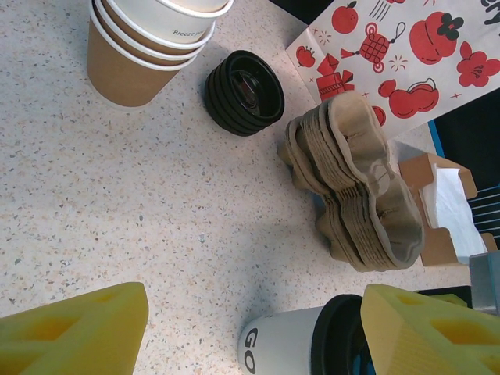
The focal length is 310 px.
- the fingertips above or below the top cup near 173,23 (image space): below
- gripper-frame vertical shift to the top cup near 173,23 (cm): up: 8
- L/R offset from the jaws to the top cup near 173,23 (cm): left: 5
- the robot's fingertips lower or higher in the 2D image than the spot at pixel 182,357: higher
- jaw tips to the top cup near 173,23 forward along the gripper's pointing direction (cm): 16
